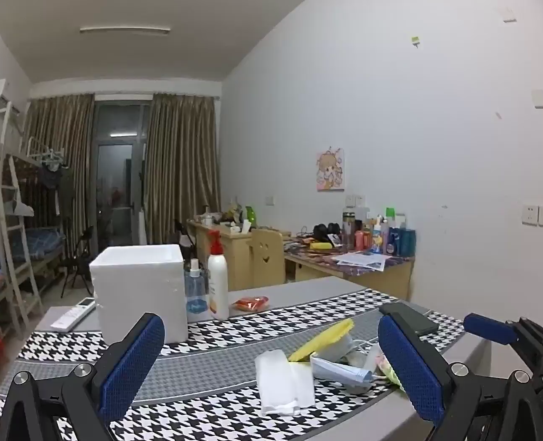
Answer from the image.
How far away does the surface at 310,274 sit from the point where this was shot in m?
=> About 1.19 meters
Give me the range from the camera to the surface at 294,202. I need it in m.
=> About 2.30 meters
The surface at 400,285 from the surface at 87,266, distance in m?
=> About 3.38 meters
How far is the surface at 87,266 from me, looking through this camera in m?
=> About 2.68 meters
